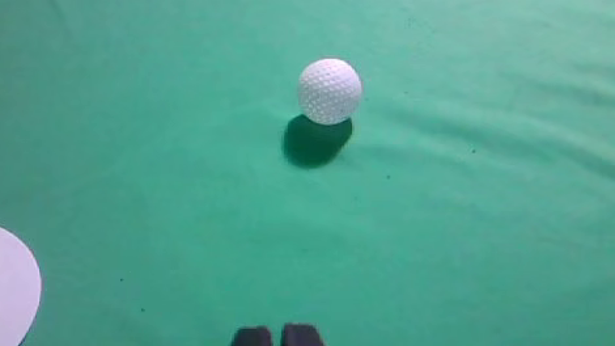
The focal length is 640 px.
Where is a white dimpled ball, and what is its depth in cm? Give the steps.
Pixel: (329, 83)
Edges: (330, 59), (330, 123)
Size in the image = 123 − 59 = 64 px
Physical size ≈ 3.7 cm
Distance = focal length × physical size / size in the image = 640 × 3.7 / 64 = 37.0 cm
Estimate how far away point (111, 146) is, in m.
0.415
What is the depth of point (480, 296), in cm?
31.5
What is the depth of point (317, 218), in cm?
35.8
